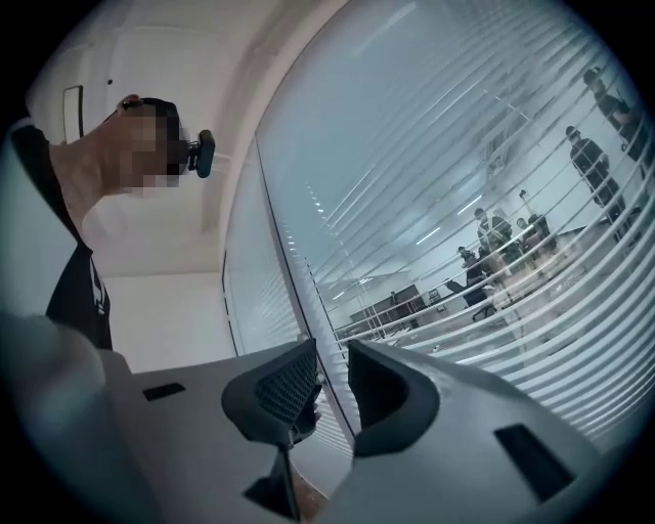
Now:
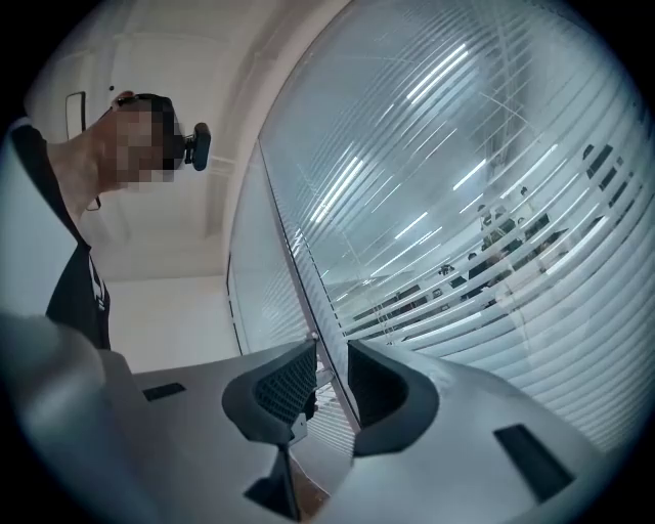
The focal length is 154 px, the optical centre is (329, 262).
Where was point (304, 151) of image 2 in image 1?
[301, 149]
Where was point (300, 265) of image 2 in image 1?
[292, 264]
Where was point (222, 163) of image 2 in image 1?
[219, 159]
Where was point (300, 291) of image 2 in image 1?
[291, 290]
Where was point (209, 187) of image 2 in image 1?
[205, 184]
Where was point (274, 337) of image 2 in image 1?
[268, 336]
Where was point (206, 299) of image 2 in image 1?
[201, 296]
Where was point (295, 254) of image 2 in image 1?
[287, 252]
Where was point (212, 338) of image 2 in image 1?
[207, 335]
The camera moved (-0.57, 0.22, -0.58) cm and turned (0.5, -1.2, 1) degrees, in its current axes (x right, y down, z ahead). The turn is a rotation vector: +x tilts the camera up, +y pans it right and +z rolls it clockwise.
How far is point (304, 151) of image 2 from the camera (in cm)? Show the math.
Same point in image 1: (301, 149)
Lens distortion: too large to triangulate
Depth by eye ≈ 38.1 cm
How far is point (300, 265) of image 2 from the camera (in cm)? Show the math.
Same point in image 1: (292, 264)
Lens distortion: small
With the camera's turn undone = (292, 264) rotated by (-0.5, 1.2, -1) degrees = (295, 266)
Parallax in x = 295 − 300 = -5 px, too small to triangulate
Depth by eye ≈ 38.8 cm
